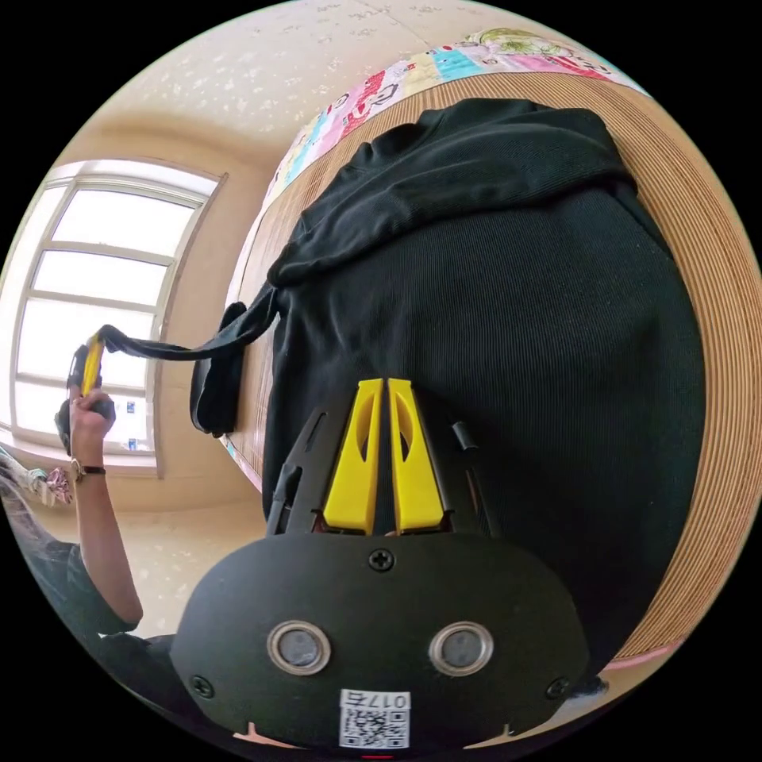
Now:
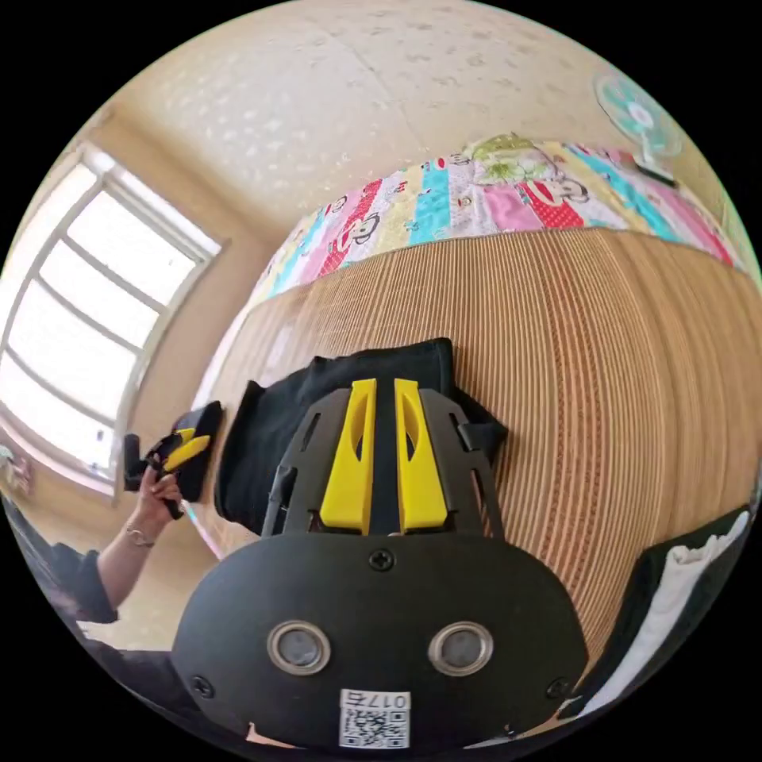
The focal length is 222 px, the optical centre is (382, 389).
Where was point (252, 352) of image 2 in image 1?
[273, 230]
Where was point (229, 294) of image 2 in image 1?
[236, 226]
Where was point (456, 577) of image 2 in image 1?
on the gripper
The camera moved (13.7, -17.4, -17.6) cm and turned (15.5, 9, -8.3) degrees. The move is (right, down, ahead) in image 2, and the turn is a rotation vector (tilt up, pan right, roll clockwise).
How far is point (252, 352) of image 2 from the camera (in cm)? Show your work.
Same point in image 1: (273, 230)
Lens distortion: too large to triangulate
Depth ≈ 63.2 cm
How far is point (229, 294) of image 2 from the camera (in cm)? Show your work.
Same point in image 1: (236, 226)
Lens distortion: too large to triangulate
Depth ≈ 119.4 cm
